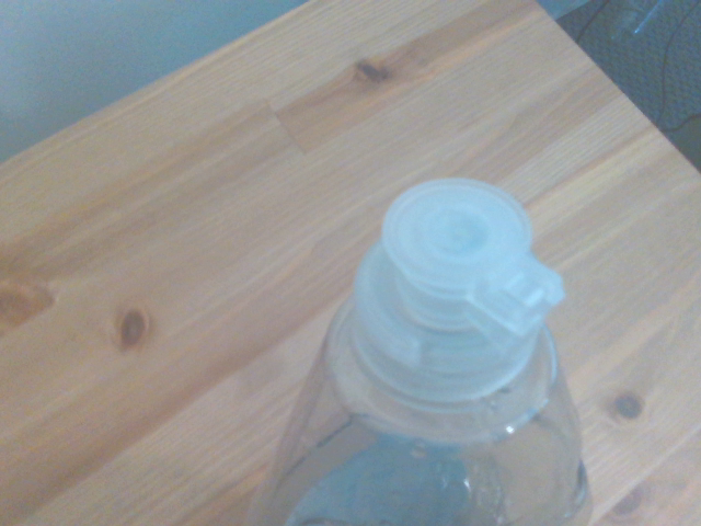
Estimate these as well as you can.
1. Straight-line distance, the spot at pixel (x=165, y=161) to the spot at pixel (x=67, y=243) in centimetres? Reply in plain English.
I'd say 6.8cm.
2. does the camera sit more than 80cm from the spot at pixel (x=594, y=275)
No.
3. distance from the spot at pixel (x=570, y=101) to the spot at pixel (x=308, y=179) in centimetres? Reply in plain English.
They're about 16.4cm apart.
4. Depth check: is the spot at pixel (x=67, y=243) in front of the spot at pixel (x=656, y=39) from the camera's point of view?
Yes.
